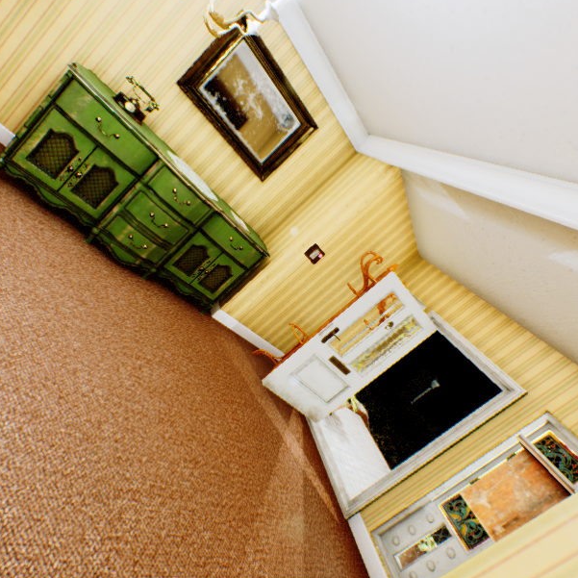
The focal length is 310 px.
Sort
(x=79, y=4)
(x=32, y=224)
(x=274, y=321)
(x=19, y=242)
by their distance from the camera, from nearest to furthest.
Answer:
(x=19, y=242) < (x=32, y=224) < (x=79, y=4) < (x=274, y=321)

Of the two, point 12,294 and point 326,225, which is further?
point 326,225

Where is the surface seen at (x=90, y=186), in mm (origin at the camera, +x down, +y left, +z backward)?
(-982, 1893, -3002)

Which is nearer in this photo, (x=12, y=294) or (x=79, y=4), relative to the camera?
(x=12, y=294)

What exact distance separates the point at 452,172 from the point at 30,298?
356cm

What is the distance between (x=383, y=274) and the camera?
4.13 metres

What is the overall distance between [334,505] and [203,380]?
2003 mm

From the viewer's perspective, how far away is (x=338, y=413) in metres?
5.60

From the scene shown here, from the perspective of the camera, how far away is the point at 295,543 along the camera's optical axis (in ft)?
8.08

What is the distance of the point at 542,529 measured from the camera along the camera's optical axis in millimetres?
1296

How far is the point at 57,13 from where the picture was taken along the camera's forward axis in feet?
9.54

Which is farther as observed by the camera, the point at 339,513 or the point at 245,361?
the point at 245,361

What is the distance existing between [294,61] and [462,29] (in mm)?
2263

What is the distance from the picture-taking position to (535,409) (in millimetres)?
2864

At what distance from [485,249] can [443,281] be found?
1117 millimetres

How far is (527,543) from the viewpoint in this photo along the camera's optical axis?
130cm

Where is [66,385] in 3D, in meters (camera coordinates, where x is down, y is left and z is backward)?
(0.60, 1.37, -1.92)

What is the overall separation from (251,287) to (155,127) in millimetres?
2168

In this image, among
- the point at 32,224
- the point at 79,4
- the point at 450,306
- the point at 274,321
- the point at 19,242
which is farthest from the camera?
the point at 274,321

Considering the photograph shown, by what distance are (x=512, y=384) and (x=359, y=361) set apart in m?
1.84

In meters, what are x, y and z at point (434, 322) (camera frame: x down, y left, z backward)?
(0.45, -1.92, -4.01)

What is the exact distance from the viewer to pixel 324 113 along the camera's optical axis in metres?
3.98

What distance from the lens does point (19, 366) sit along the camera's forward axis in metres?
1.78
